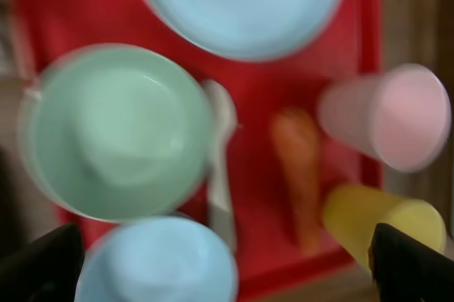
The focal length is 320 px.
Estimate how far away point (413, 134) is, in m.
0.24
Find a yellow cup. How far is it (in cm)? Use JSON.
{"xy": [359, 207], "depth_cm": 27.3}
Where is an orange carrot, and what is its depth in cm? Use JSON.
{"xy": [294, 130], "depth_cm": 26.2}
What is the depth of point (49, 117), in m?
0.21
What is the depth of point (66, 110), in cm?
22.9
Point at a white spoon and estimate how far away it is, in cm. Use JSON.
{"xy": [219, 195], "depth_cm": 28.1}
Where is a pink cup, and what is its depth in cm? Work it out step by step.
Pixel: (383, 112)
Edges: (374, 76), (401, 171)
Span in the image = sqrt((401 - 374)^2 + (171 - 76)^2) = 99 px
Physical span: about 7.5 cm
Distance = focal length * physical span / span in the image = 320 * 7.5 / 99 = 24.2 cm
